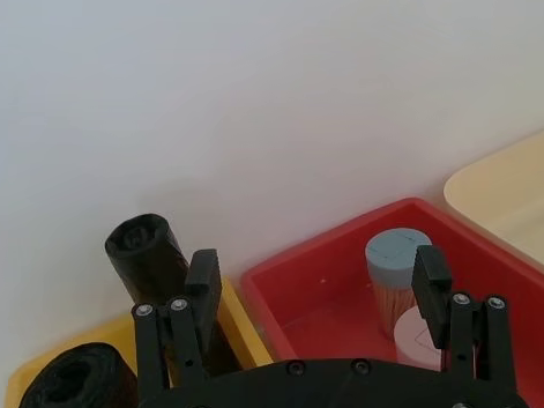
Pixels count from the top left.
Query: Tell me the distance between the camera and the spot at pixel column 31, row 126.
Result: 30.9 centimetres.
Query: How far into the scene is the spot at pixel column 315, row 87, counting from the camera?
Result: 36.2 centimetres.
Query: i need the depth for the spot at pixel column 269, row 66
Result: 34.3 centimetres.
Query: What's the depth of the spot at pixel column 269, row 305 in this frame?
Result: 40.1 centimetres.
